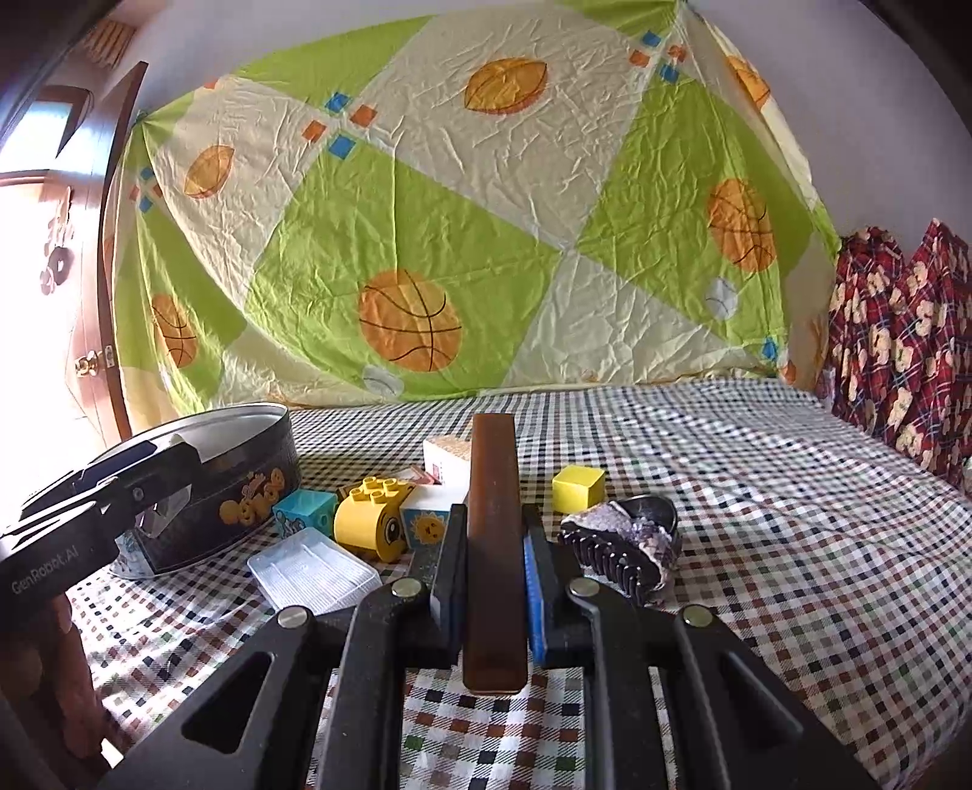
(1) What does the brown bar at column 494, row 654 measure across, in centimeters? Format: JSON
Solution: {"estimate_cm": 1.5}
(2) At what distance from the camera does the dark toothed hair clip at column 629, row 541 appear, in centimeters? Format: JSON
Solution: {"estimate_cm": 17.1}
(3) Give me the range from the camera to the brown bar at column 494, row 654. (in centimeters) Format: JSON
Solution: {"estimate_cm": 7.7}
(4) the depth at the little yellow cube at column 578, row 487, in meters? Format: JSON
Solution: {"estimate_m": 0.238}
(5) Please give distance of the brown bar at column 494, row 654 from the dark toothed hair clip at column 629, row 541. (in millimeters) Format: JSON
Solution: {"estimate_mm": 116}
